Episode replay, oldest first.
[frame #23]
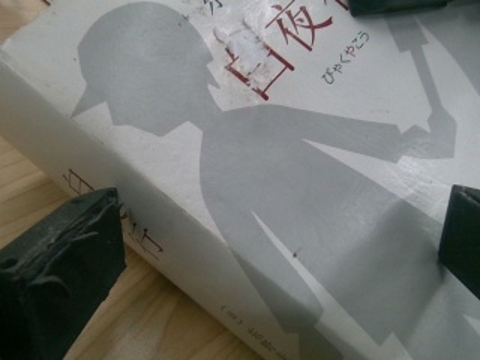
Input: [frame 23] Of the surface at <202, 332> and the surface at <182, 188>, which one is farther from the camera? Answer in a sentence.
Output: Of the surface at <182, 188> and the surface at <202, 332>, the more remote from the camera is the surface at <202, 332>.
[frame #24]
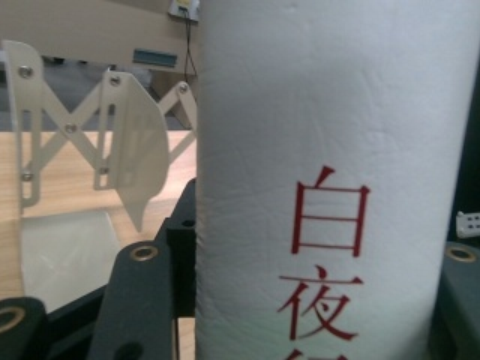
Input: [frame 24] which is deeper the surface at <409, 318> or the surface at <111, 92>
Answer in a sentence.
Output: Comparing the surface at <111, 92> and the surface at <409, 318>, the more distant object is the surface at <111, 92>.
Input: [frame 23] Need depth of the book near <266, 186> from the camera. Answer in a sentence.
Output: Relative to the camera, the book near <266, 186> sits at a depth of 9 centimeters.
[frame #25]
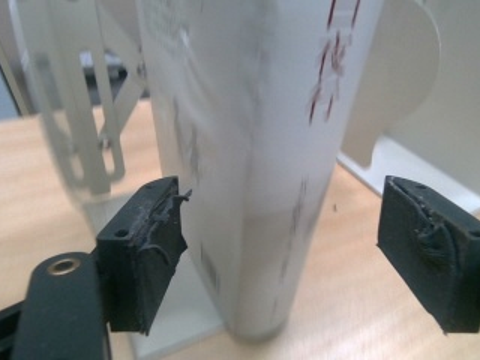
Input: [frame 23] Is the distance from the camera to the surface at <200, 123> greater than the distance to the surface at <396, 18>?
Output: No
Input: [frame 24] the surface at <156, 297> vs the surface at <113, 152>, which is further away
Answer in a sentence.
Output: For the surface at <156, 297> versus the surface at <113, 152>, the deeper object is the surface at <113, 152>.
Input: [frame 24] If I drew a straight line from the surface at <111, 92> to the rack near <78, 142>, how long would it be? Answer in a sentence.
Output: In the real scene, the surface at <111, 92> and the rack near <78, 142> are separated by 6 centimeters, point to point.
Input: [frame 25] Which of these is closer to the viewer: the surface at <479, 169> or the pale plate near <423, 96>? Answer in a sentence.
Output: The nearer to the camera, of the surface at <479, 169> and the pale plate near <423, 96>, is the pale plate near <423, 96>.
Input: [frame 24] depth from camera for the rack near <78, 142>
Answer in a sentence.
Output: The rack near <78, 142> lies at roughly 31 centimeters from the camera.
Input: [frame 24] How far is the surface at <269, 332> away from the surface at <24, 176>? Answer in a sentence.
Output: The Euclidean distance from the surface at <269, 332> to the surface at <24, 176> measures 31 centimeters.
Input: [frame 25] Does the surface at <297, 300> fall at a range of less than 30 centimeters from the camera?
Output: Yes
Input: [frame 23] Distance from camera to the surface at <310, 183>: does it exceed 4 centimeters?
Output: Yes
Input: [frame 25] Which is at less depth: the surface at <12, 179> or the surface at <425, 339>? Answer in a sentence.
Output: Comparing the surface at <12, 179> and the surface at <425, 339>, the smaller distance from the camera belongs to the surface at <425, 339>.
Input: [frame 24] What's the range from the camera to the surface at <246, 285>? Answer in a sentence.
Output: The depth of the surface at <246, 285> is 6 centimeters.
